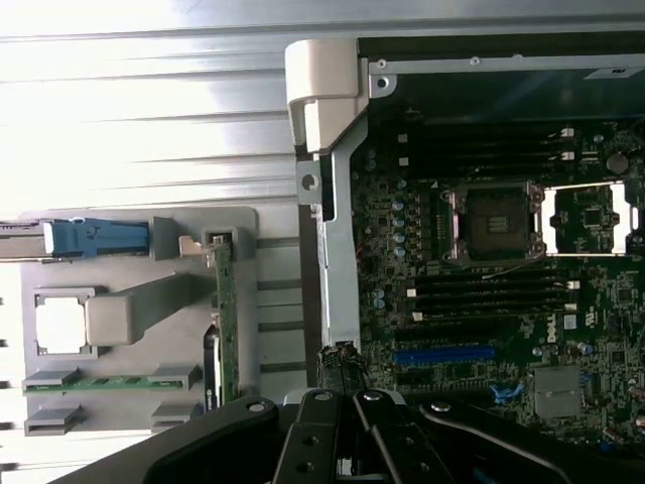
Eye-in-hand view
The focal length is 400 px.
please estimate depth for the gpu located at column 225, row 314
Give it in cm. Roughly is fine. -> 31 cm
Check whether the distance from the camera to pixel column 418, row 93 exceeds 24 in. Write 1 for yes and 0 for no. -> 0
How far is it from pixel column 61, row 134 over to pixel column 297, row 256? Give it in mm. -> 249 mm
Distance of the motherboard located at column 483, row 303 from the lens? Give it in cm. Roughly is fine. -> 36 cm
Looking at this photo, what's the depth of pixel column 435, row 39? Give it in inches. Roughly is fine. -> 8 in
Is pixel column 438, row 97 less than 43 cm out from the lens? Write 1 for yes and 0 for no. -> 1
